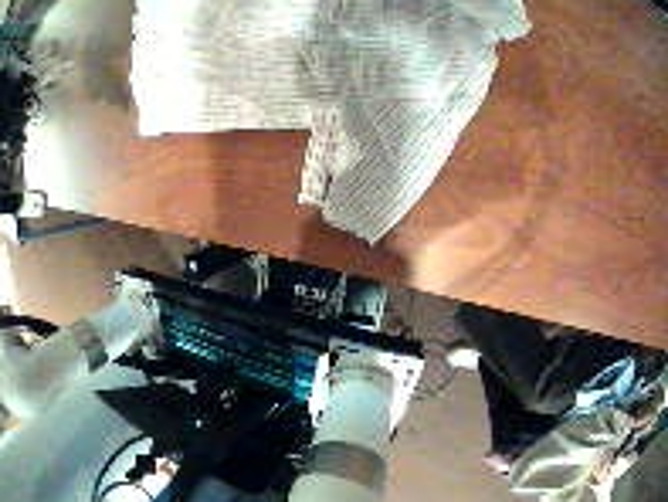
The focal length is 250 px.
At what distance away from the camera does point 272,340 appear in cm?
36.8

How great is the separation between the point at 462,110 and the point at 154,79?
0.34 meters

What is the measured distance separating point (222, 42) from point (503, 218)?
32.6 centimetres

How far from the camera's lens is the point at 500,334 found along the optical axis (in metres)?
0.60

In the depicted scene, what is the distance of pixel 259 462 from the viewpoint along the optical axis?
308mm

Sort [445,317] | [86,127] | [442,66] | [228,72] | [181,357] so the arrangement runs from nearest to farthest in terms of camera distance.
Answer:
[442,66]
[228,72]
[86,127]
[181,357]
[445,317]

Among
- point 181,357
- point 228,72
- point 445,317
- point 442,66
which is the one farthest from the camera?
point 445,317

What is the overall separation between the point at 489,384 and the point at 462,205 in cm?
69.4

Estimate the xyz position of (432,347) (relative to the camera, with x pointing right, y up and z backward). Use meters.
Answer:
(0.444, -0.416, -1.071)

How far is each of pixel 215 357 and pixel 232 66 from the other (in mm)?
450

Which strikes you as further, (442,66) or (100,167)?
(100,167)

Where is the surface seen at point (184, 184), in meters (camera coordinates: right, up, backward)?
(-0.180, 0.084, -0.275)

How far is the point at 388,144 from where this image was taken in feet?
0.70

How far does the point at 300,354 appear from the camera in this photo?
36.2 centimetres

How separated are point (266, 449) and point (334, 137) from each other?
46.6cm

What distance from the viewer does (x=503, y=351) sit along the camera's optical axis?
551 mm

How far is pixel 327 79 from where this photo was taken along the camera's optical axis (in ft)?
0.68

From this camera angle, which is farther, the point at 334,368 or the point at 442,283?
the point at 334,368

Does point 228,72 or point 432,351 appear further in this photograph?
point 432,351

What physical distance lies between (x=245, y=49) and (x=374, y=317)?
2.242 ft

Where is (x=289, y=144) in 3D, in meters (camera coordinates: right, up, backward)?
(-0.040, 0.106, -0.239)

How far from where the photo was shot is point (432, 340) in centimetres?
106.4

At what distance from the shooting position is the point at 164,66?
0.22 m
